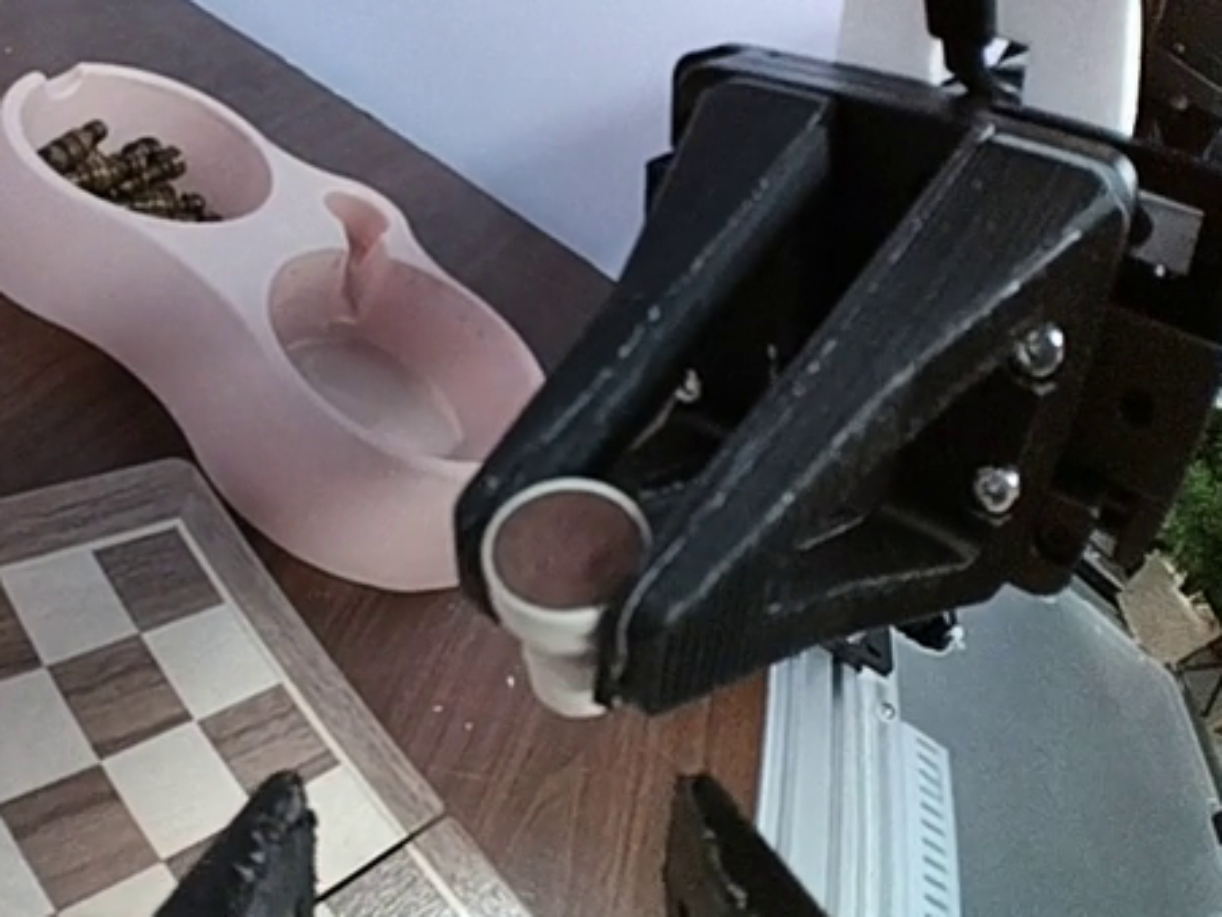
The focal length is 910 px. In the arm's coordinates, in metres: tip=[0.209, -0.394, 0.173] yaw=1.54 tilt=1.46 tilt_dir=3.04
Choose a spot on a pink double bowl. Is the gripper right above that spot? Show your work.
Pink double bowl: at (385, 393)
Going straight down, the gripper lands at: (491, 819)
Offset right in the image ≈ 0.023 m (measured parallel to the ground, though from here the point appears left of the landing spot)
Offset up in the image ≈ 0.278 m
Image right, in the arm's axes = (cos(yaw), sin(yaw)) = (cos(1.54), sin(1.54)) = (0.031, 1.000)
Image up, in the arm's axes = (-sin(yaw), cos(yaw)) = (-1.000, 0.031)
Move = offset right * image right + offset up * image up = 0.023 * (0.031, 1.000) + 0.278 * (-1.000, 0.031) = (-0.277, 0.032) m
New position = tip + move = (0.209, -0.394) + (-0.277, 0.032) = (-0.068, -0.362) m
Length of the move = sqrt((-0.277)^2 + 0.032^2) = 0.279 m
Lined up (within 0.02 m)? 0.279 >= 0.02, so no
